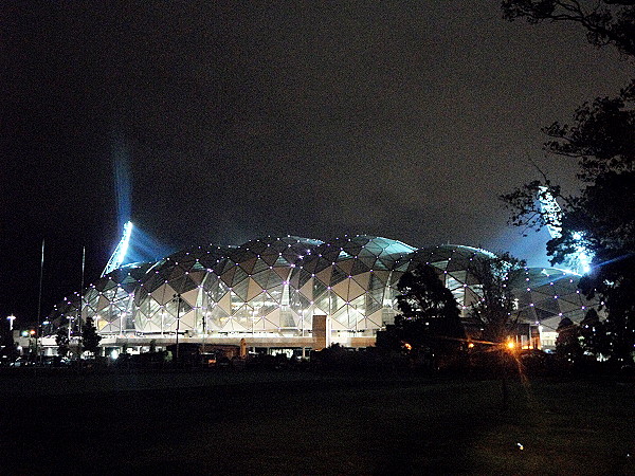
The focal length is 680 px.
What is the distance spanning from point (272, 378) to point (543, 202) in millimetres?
25294

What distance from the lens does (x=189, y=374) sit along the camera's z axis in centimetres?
4306

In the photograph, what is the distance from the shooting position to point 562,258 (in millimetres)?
15500

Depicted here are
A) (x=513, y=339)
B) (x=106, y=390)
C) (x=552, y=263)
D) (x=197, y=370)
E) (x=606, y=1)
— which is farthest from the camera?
(x=197, y=370)

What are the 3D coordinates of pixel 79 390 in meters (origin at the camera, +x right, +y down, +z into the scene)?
(-9.48, 6.10, 27.02)

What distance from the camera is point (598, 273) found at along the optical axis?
17516 millimetres

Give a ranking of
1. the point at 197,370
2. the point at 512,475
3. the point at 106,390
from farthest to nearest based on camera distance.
1. the point at 197,370
2. the point at 106,390
3. the point at 512,475

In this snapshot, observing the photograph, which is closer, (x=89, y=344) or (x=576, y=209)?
(x=576, y=209)

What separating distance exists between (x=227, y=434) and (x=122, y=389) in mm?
15727

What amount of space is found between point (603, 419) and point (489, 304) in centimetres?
1864

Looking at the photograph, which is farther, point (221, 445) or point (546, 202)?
point (546, 202)

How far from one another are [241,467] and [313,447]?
2.09 meters

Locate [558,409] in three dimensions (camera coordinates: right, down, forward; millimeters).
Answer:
(6682, 4773, 18797)

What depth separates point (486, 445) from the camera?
12.2 m

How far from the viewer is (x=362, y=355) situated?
52906mm

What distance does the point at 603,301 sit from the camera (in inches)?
826

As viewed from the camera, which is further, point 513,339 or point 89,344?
point 89,344

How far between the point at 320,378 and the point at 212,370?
14134 millimetres

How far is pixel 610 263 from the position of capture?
15.0m

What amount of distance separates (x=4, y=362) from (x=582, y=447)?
7339 cm

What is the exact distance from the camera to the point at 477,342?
44.3m

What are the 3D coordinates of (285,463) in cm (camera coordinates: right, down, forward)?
(-49, 341, 1022)

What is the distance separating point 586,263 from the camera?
64.6ft
